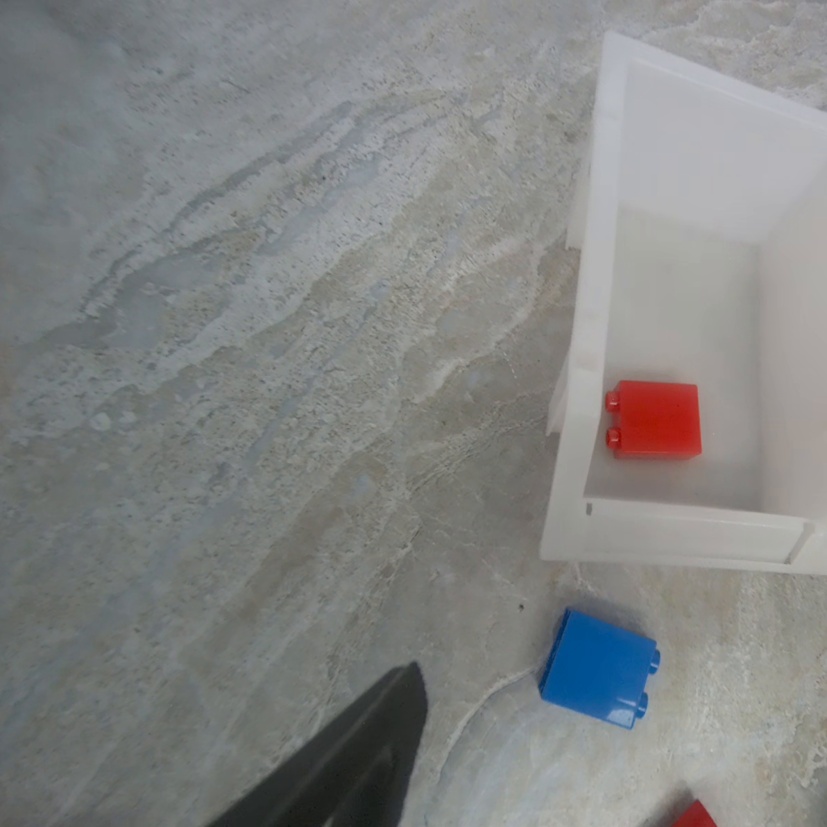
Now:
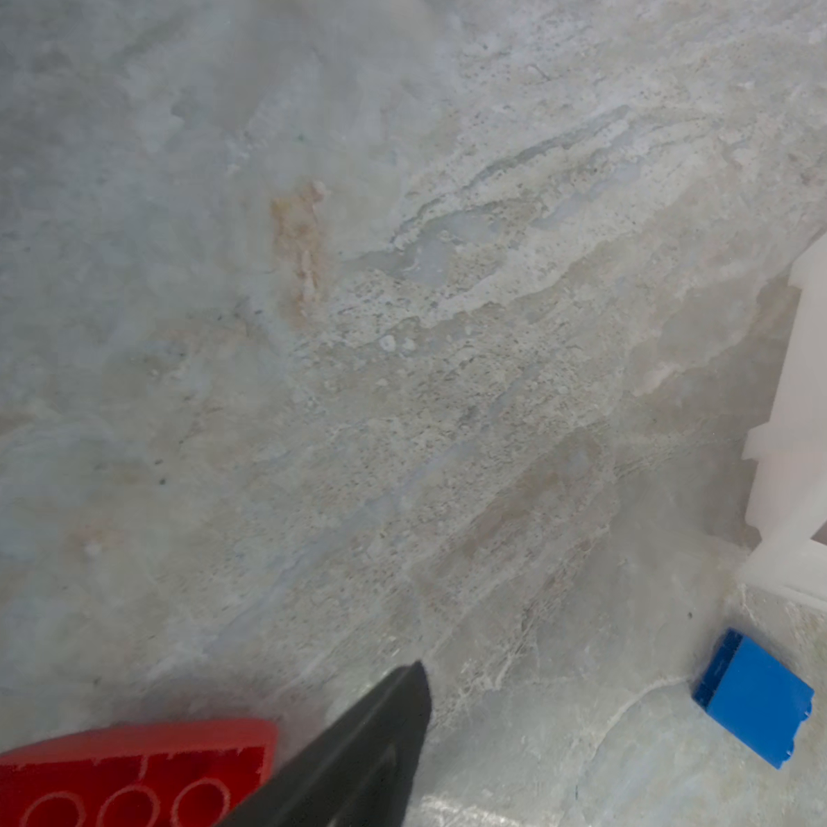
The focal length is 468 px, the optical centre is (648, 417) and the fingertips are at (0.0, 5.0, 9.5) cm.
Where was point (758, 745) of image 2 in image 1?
[605, 712]
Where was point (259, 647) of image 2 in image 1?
[2, 794]
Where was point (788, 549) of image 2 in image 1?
[569, 515]
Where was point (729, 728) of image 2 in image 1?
[570, 705]
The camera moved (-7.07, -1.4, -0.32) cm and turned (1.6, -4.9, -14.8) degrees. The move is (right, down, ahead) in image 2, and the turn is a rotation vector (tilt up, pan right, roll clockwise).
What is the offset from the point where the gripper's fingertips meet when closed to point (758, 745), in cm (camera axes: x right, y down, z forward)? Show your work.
In image 1: (605, 712)
Lens distortion: small
With the camera's turn undone = (605, 712) rotated by (-1.6, 4.9, 14.8) degrees = (568, 711)
Shift in x = 568 - 758 = -190 px
Pixels from centre = 568 - 648 = -80 px
Depth = (focal length * move right - pixels from centre * move ahead) / shift = (468 * (-7.07) - (-80) * (-0.32)) / (-190) = (-3308.76 - 25.6) / (-190) = -3334.36 / (-190) = 17.5 cm
Right of the camera ≈ 4.2 cm
Down from the camera ≈ 11.5 cm
From the fingertips = (right, down, depth) - fingertips = (4.2, 11.5, 17.5) - (0.0, 5.0, 9.5) = (4.2, 6.5, 8.0) cm
Between the fingers? no
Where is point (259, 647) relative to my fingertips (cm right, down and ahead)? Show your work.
In image 1: (2, 794)
Lens distortion: small, but non-square pixels can throw off triangulation
Depth ≈ 15.6 cm
Right of the camera ≈ -13.0 cm
Down from the camera ≈ 7.2 cm
From the fingertips = (right, down, depth) - fingertips = (-13.0, 7.2, 15.6) - (0.0, 5.0, 9.5) = (-13.0, 2.2, 6.1) cm
Between the fingers? no
